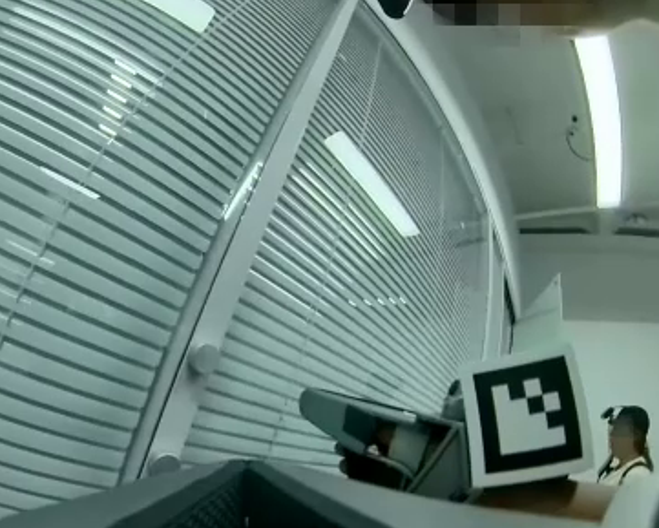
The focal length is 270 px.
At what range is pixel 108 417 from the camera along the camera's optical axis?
192 mm

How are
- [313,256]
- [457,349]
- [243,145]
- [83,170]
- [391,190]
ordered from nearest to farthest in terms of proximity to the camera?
[83,170]
[243,145]
[313,256]
[391,190]
[457,349]

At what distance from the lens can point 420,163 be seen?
1014 mm

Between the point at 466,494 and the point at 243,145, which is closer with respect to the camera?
the point at 466,494

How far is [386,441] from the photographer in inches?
5.68

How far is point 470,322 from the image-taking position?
1194 millimetres

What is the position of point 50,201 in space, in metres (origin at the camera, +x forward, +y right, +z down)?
(0.194, -0.272, -0.083)

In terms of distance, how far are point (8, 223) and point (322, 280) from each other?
0.445 m

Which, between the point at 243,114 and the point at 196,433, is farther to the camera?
the point at 243,114

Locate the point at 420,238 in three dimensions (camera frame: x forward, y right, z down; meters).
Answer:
(0.873, 0.276, -0.081)

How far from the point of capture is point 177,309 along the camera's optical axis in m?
0.282

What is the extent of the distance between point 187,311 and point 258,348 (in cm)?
12.7

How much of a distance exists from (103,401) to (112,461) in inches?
2.76

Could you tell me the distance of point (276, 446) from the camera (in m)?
0.348

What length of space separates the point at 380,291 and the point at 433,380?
15.99 inches

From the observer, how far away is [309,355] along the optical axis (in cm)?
43.1

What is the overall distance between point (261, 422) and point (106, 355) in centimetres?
23.2

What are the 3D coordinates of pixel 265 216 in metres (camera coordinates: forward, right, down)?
(0.379, -0.085, -0.067)

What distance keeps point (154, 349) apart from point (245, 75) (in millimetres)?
473

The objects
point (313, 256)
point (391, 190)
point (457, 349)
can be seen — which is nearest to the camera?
point (313, 256)

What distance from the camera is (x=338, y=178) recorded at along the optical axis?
58.4 cm

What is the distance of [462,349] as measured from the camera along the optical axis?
1082 millimetres
